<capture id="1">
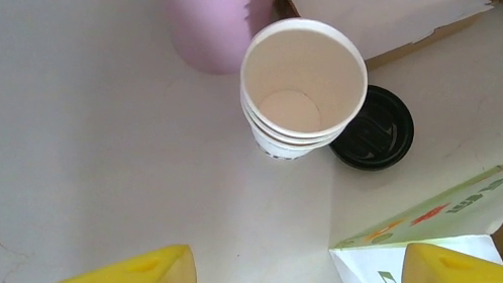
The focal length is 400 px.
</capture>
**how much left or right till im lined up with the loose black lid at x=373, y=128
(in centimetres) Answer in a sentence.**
The left/right displacement of the loose black lid at x=373, y=128 relative to the tool tip is 8.0cm to the right.

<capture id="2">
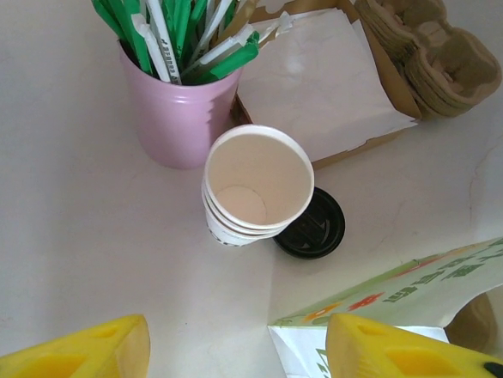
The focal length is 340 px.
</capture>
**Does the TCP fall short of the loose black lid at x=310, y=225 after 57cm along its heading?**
No

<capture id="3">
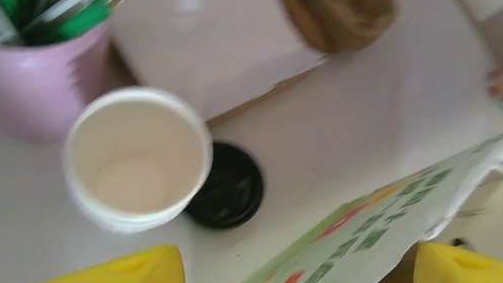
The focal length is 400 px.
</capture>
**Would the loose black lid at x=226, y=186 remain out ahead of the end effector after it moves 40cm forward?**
No

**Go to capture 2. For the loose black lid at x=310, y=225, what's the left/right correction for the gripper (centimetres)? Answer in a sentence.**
To be in line with the loose black lid at x=310, y=225, the fingertips should slide 9.1cm to the right.

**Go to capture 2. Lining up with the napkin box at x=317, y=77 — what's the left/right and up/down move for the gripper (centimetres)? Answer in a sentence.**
The lateral and vertical move bringing the gripper in line with the napkin box at x=317, y=77 is 10.9cm to the right and 3.2cm up.

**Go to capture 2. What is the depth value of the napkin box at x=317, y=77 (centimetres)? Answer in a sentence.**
The distance from the camera to the napkin box at x=317, y=77 is 44.6cm.

